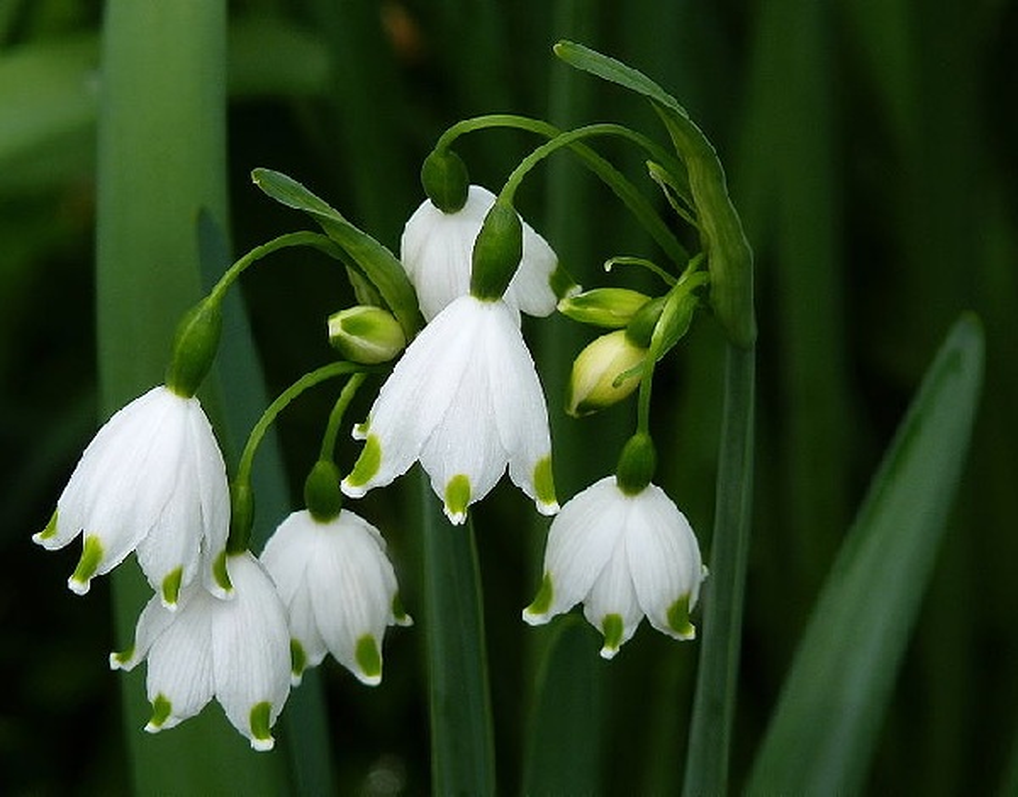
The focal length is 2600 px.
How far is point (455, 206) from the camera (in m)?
0.238
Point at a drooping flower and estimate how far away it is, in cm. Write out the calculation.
Location: (462, 412)
Endpoints: (431, 485), (511, 311)
Apparent size = sqrt((511 - 431)^2 + (485 - 311)^2) = 192 px
Actual size ≈ 1.6 cm
Depth = focal length * actual size / apparent size = 2600 * 1.6 / 192 = 21.7 cm
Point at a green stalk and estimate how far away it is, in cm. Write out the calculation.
Location: (457, 655)
Endpoints: (426, 479), (470, 794)
Apparent size = sqrt((470 - 426)^2 + (794 - 479)^2) = 318 px
Actual size ≈ 3.2 cm
Depth = focal length * actual size / apparent size = 2600 * 3.2 / 318 = 26.2 cm
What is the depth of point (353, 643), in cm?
24.3
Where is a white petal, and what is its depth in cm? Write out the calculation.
Location: (518, 406)
Endpoints: (499, 304), (545, 512)
Apparent size = sqrt((545 - 499)^2 + (512 - 304)^2) = 213 px
Actual size ≈ 1.8 cm
Depth = focal length * actual size / apparent size = 2600 * 1.8 / 213 = 22.0 cm
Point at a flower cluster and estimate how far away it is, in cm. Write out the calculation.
Location: (406, 423)
Endpoints: (75, 590), (696, 306)
Apparent size = sqrt((696 - 75)^2 + (590 - 306)^2) = 683 px
Actual size ≈ 6.1 cm
Depth = focal length * actual size / apparent size = 2600 * 6.1 / 683 = 23.2 cm
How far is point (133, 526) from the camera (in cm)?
22.3
